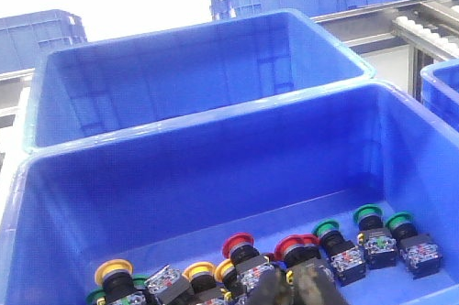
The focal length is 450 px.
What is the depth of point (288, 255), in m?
0.48
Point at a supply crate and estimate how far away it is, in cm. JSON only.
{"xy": [96, 88], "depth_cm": 75.3}
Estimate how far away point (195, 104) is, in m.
0.82
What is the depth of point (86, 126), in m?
0.78
